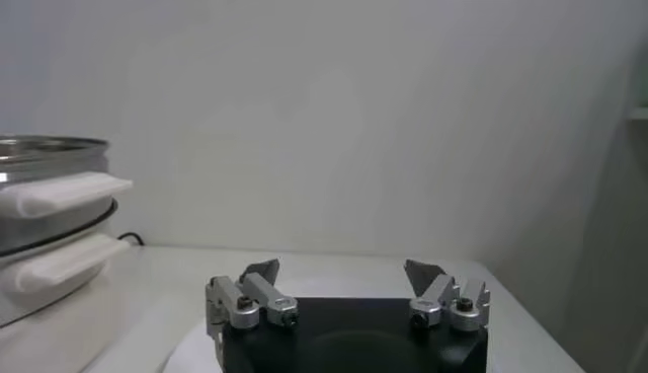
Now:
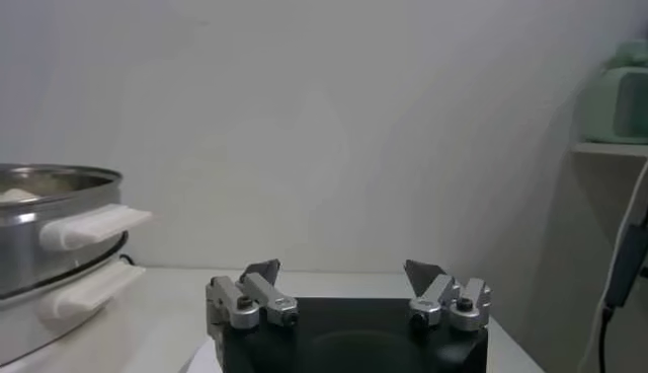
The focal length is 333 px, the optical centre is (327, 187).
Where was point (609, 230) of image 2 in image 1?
out of view
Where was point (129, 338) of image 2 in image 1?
[126, 316]
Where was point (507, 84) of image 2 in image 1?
[548, 41]
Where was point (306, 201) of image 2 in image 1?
[317, 177]
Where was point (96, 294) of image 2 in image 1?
[66, 267]
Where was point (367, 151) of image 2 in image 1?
[383, 122]
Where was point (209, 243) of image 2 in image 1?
[217, 222]
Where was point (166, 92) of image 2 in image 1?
[169, 62]
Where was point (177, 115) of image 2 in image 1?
[181, 86]
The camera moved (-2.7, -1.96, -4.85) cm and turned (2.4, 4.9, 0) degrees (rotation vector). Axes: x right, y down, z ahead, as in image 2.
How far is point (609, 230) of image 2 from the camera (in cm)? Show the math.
In image 1: out of view, so can't triangulate
Depth ~ 69.2 cm
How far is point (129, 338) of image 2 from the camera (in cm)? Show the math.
In image 1: (126, 316)
Lens distortion: small
With the camera's turn undone = (126, 316) rotated by (-2.4, -4.9, 0) degrees = (81, 341)
Shift in x = 81 - 129 = -48 px
Pixels from centre = 81 - 327 = -246 px
Depth = (focal length * move right - pixels from centre * move ahead) / shift = (333 * (-2.7) - (-246) * (-4.85)) / (-48) = (-899.1 - 1193.1) / (-48) = -2092.2 / (-48) = 43.6 cm
